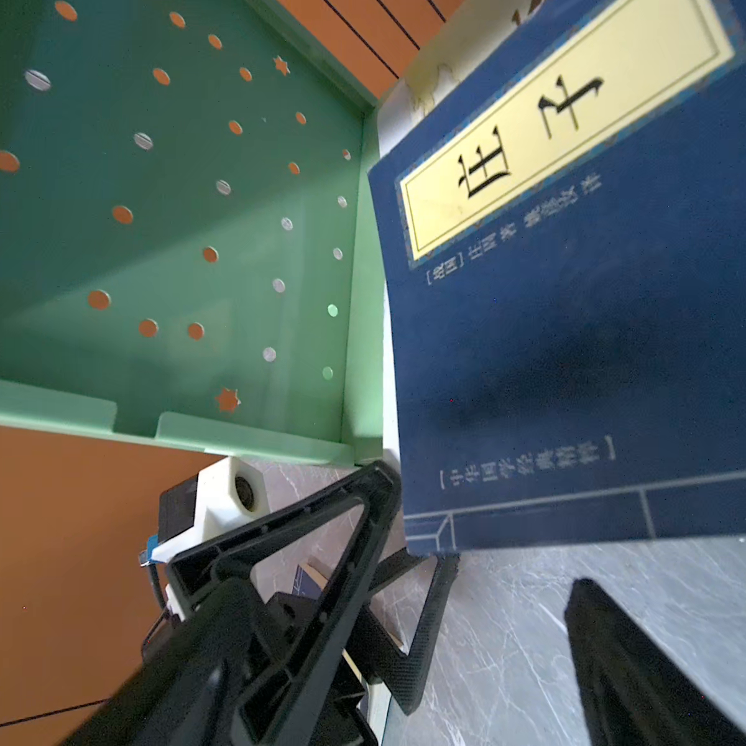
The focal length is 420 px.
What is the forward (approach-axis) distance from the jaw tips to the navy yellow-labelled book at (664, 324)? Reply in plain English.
In the pointing direction, the distance still to close between the jaws and the navy yellow-labelled book at (664, 324) is 2.2 centimeters.
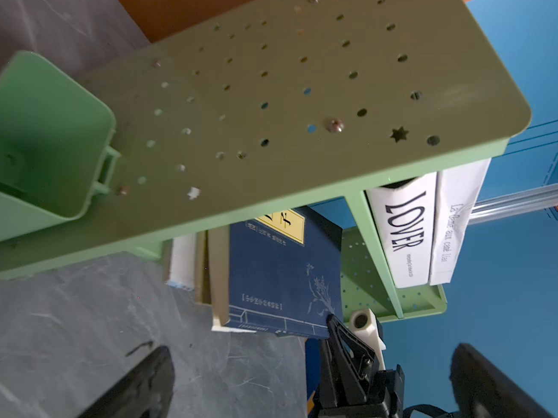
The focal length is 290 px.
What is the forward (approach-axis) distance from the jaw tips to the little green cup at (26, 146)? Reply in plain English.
In the pointing direction, the distance still to close between the jaws and the little green cup at (26, 146) is 16.6 centimeters.
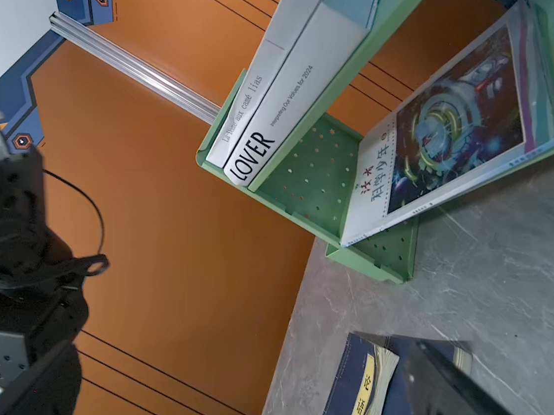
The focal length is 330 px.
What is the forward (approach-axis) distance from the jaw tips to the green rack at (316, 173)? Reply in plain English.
In the pointing direction, the distance still to close between the jaws and the green rack at (316, 173) is 39.5 centimeters.
